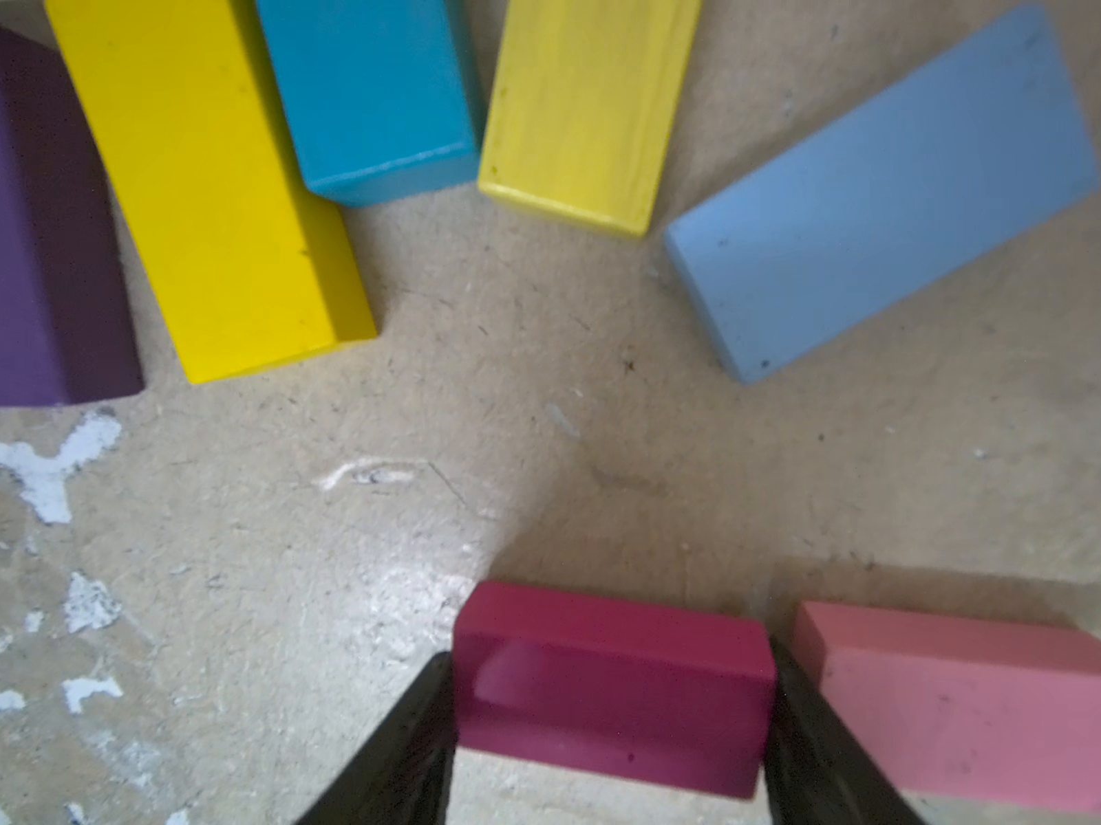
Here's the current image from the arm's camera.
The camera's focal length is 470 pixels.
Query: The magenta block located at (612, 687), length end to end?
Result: 59 mm
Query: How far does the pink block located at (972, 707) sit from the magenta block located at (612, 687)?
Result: 68 mm
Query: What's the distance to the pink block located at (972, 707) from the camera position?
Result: 87 mm
